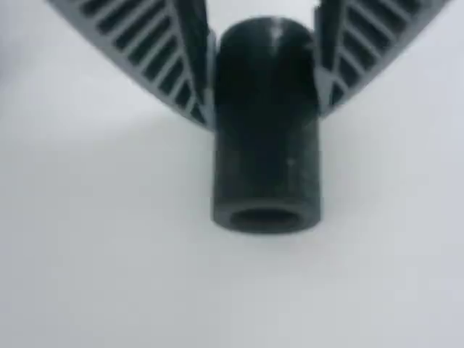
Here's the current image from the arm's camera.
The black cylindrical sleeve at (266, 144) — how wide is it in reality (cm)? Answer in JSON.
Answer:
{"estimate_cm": 2.7}
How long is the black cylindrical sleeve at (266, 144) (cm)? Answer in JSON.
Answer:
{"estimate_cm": 6.0}
